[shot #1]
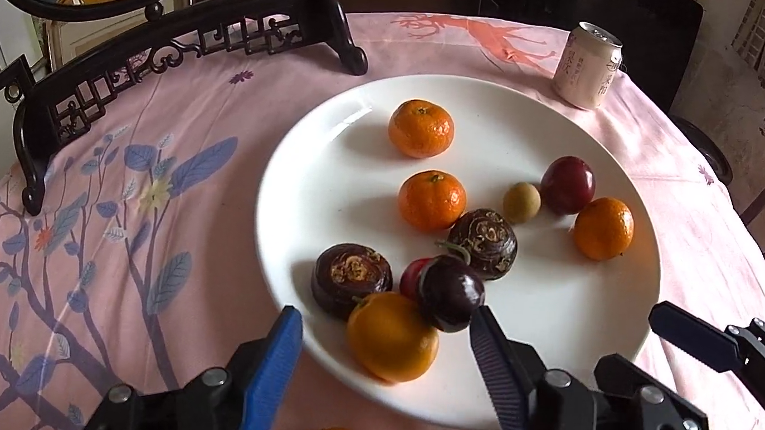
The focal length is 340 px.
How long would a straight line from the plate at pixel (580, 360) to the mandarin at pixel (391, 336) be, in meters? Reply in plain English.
roughly 0.107 m
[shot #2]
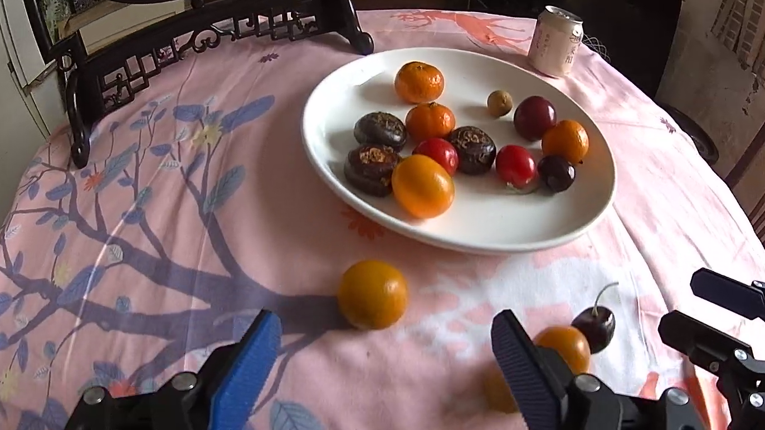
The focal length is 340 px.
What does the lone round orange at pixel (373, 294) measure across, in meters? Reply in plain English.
I'd say 0.036 m.
